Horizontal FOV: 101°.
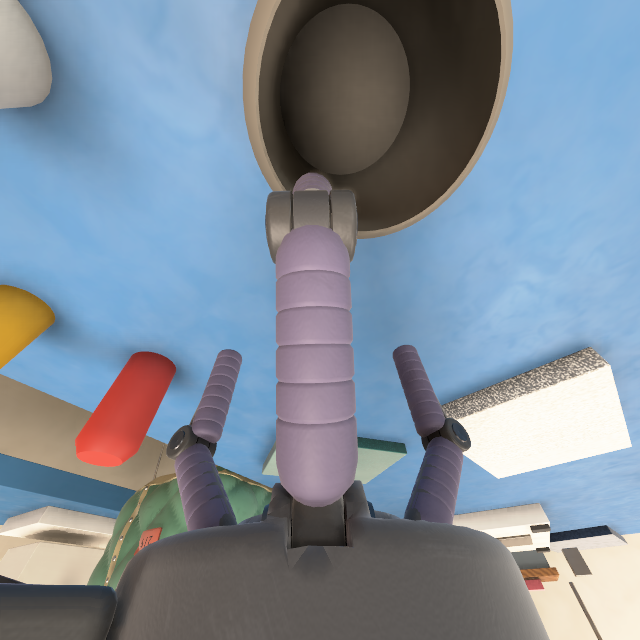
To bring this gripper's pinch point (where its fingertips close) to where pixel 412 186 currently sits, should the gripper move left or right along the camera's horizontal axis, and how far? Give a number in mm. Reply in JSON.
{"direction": "right", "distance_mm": 47}

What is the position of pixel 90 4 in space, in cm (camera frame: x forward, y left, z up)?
(13.6, 11.9, 16.4)

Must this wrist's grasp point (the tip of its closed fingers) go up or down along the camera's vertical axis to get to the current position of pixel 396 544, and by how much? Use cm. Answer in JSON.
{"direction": "down", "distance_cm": 3.3}

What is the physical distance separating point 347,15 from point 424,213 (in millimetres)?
129

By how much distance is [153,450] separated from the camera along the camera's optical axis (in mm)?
1524

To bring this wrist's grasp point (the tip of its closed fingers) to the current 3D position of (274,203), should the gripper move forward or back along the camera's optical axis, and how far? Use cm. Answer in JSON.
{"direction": "back", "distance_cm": 8.8}

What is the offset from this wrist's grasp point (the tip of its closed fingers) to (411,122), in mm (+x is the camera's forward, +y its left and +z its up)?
(23, -56, 115)

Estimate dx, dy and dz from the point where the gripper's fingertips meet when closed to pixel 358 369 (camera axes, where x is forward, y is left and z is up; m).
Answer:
(0.213, -0.053, -0.068)

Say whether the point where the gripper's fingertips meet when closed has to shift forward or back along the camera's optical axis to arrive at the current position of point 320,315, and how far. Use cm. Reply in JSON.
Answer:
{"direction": "back", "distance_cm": 9.2}

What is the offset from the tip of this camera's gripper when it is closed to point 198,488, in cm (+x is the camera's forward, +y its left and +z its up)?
(-4.2, 4.0, -6.1)

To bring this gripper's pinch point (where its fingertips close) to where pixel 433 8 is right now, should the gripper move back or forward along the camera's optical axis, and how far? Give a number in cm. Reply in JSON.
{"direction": "back", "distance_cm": 3.4}

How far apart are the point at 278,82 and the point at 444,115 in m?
0.094

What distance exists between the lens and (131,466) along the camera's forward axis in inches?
55.04

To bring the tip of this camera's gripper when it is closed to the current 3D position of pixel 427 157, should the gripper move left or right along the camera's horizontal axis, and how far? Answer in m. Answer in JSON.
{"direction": "right", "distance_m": 0.054}

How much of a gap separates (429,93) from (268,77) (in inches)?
3.20

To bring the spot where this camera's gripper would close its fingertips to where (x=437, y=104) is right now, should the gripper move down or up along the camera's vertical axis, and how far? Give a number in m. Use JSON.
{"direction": "up", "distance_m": 0.100}

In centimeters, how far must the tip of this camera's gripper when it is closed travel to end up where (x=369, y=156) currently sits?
12.7

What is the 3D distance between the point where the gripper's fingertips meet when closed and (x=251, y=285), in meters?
0.141

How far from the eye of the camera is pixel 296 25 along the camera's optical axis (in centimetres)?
12.5

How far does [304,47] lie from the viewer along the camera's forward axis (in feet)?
0.481
